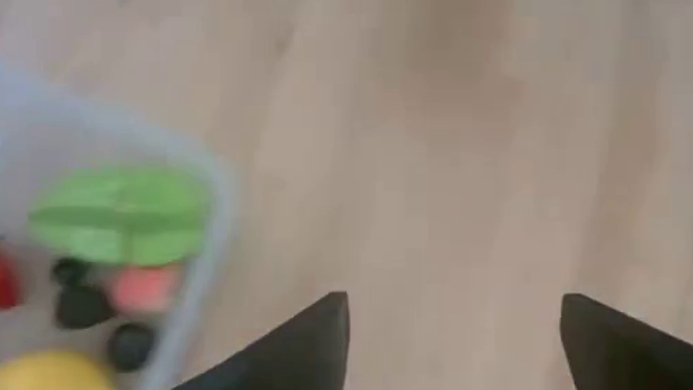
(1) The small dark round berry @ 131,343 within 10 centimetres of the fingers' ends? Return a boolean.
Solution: False
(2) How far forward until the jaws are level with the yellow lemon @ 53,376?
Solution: Roughly 7.0 centimetres
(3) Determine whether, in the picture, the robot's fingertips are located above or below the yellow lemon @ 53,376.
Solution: Above
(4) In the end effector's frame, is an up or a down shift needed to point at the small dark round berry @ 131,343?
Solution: Down
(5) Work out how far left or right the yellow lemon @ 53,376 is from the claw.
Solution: Left: 16.7 centimetres
